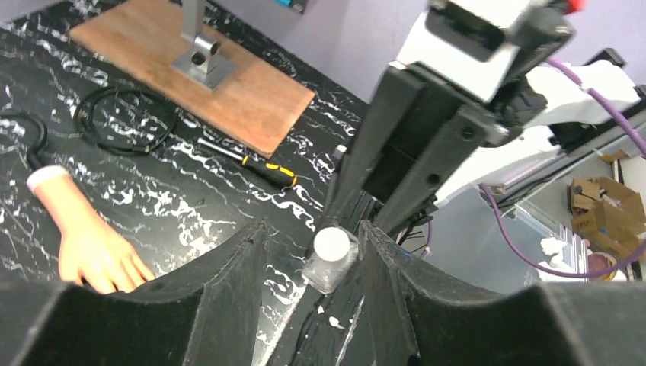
- Please give distance of pixel (x=201, y=266) from pixel (x=214, y=175). Report lengths in metres. Tell me briefly.
- approx 0.520m
- I'm wondering how far pixel (x=615, y=28) is from pixel (x=523, y=142). Report lengths in metres. Tell me briefly.
- The distance is about 0.248m.
- Looking at this photo, what's the depth of pixel (x=448, y=76), in metres? Tell me briefly.
- The camera is 0.192m from pixel (x=448, y=76).
